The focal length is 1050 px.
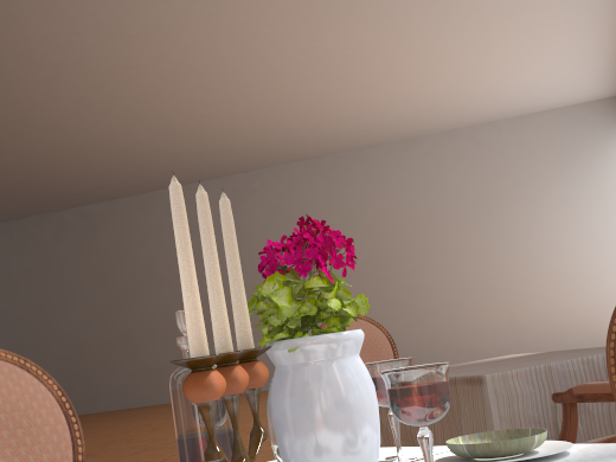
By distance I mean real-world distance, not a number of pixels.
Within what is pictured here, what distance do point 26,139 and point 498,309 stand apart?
855 centimetres

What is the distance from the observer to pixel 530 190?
59.5 feet

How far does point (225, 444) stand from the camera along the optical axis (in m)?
1.10

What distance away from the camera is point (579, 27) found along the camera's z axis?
42.9ft

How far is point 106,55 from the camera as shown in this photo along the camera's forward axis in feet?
35.3

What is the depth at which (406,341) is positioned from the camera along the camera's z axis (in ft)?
60.6

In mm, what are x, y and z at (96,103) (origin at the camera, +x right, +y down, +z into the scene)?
(-2540, -1532, 12617)

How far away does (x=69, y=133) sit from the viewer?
13.9m

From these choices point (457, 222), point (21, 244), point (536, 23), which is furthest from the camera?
point (21, 244)

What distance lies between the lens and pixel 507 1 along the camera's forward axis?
37.6 feet

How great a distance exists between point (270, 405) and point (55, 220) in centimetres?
1982

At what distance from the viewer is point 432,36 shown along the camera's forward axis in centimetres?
1227

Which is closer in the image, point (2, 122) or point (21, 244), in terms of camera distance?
point (2, 122)

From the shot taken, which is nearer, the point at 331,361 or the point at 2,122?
the point at 331,361

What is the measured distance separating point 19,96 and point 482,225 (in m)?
9.13

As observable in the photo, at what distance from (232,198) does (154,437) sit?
8.52 meters

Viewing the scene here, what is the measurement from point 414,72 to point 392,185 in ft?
16.3

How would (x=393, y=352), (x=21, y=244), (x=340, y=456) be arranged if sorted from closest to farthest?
(x=340, y=456), (x=393, y=352), (x=21, y=244)

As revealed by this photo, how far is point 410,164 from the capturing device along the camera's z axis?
18.6 metres

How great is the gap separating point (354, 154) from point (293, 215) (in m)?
1.52

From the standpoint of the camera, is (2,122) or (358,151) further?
(358,151)

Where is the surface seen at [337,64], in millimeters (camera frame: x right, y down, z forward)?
(326, -1956, 12777)

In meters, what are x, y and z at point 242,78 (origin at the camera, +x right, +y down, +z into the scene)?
(-0.79, -1.80, 12.66)
